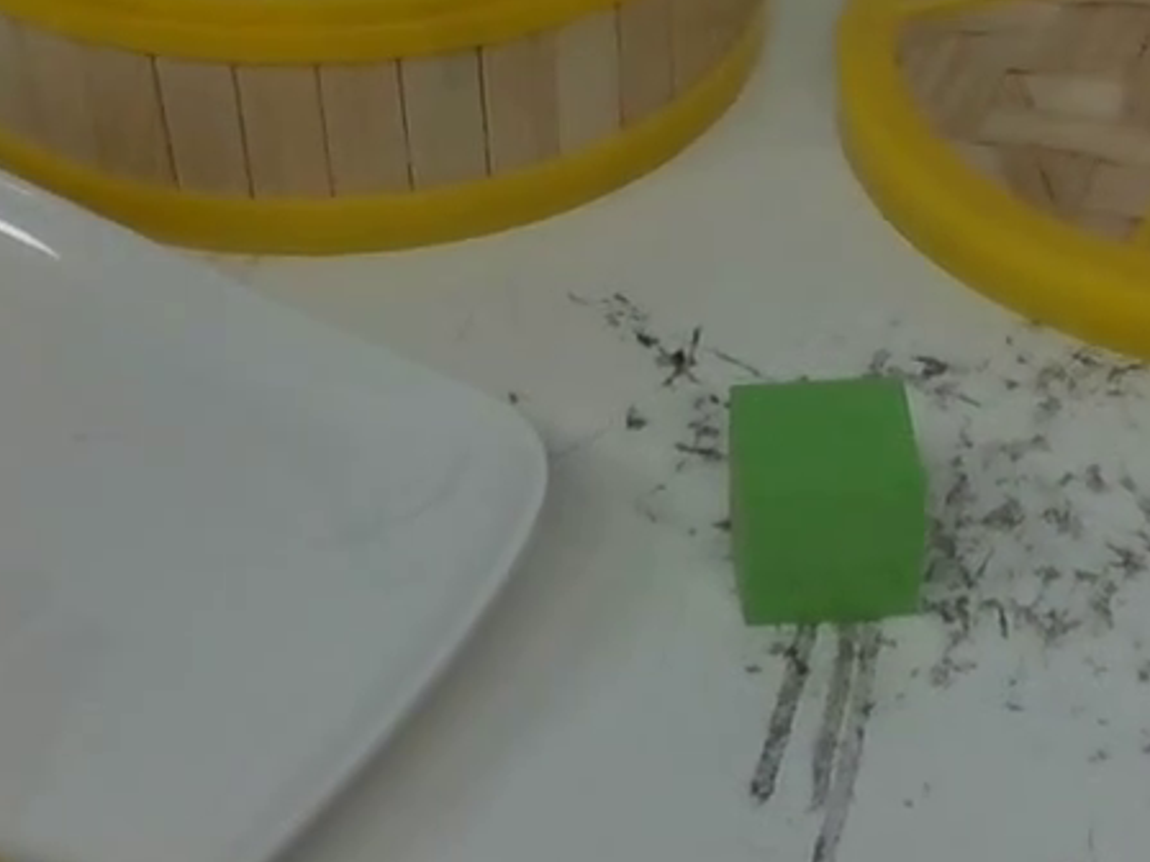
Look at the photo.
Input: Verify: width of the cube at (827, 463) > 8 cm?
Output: No
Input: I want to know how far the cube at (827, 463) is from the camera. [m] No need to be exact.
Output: 0.44 m
